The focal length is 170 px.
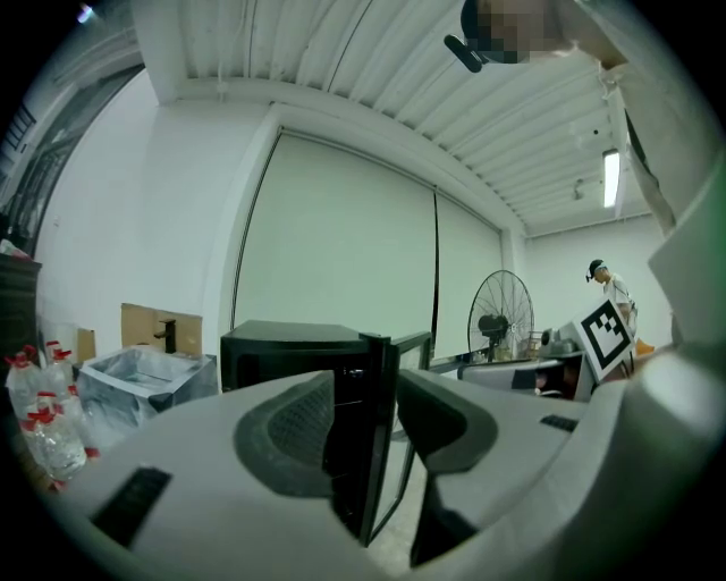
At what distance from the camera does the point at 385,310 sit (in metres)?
1.412

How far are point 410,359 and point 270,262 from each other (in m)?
1.019

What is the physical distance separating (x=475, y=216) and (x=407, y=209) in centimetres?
142.1

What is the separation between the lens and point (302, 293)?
3.724 feet

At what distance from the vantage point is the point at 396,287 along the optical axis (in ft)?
4.825

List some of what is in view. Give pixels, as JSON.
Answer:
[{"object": "round wire-caged fan", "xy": [499, 309]}]

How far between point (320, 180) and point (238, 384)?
1436 mm

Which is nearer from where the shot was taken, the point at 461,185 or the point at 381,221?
the point at 381,221

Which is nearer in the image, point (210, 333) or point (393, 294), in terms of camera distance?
point (210, 333)

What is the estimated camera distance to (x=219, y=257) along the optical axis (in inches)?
29.75

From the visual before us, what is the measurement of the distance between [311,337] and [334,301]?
0.833m

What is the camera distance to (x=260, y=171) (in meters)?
1.001

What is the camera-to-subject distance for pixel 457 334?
182.0cm

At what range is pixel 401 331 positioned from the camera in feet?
4.853

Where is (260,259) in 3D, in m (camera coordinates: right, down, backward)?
(-0.688, -0.189, -1.026)

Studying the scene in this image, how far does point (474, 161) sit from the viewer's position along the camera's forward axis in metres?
1.650

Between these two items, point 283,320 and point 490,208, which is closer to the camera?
point 283,320

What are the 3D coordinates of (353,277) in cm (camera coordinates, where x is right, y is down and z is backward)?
(-8.3, -7.9, -130.1)
